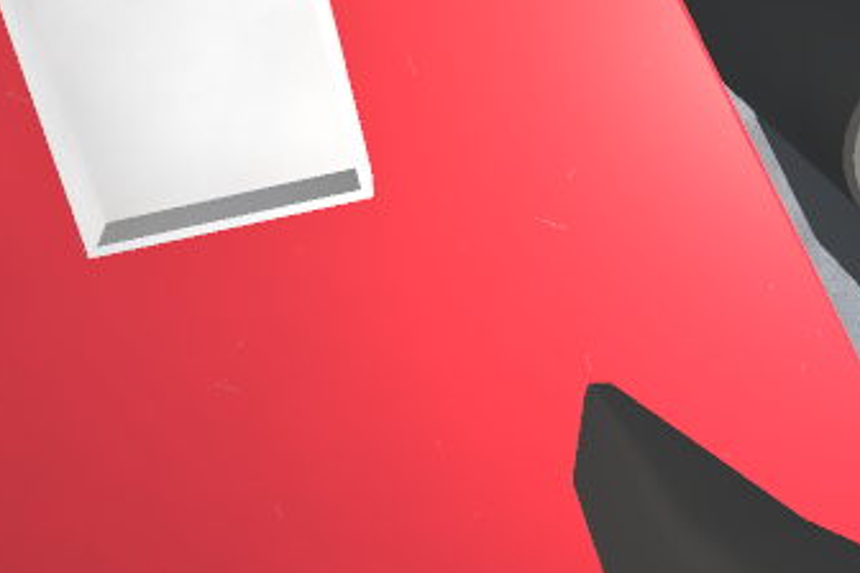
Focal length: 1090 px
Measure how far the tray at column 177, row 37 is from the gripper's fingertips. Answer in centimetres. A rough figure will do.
approx. 33 centimetres
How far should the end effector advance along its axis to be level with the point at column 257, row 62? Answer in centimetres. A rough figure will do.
approx. 32 centimetres
